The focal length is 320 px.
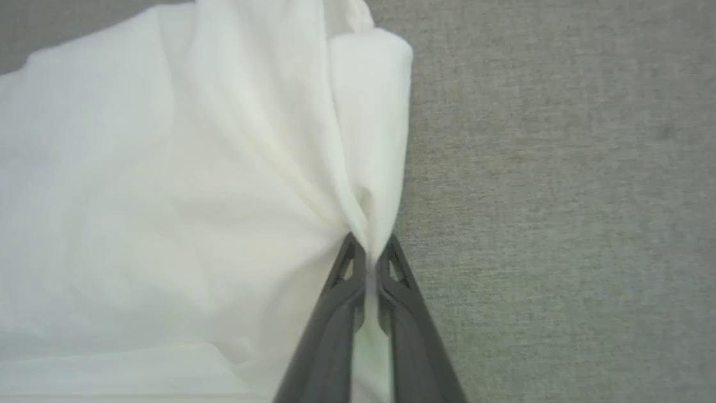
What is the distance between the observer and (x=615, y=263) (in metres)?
0.102

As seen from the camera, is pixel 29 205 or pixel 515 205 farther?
pixel 29 205

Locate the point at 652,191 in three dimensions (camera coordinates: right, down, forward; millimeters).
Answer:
(99, -3, 102)

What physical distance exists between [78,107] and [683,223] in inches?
9.05

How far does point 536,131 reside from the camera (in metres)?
0.106

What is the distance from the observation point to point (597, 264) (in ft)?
0.337

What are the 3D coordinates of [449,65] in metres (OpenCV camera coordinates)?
(0.032, -0.048, 0.111)

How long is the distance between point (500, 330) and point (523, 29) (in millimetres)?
103

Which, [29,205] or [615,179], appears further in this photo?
[29,205]

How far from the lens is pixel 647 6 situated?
10.7 cm

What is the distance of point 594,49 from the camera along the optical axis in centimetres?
10.7

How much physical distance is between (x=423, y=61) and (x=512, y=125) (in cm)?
3.8

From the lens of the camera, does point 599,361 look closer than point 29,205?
Yes

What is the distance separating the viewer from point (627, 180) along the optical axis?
0.103 m

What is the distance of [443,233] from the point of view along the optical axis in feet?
0.351

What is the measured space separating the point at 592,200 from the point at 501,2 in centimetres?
7.6

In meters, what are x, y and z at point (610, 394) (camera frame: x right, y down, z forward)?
(0.083, 0.064, 0.099)

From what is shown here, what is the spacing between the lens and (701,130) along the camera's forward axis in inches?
3.99

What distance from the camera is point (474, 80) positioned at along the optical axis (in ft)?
0.359

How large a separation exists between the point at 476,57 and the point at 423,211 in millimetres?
57

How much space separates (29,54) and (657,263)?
0.875ft
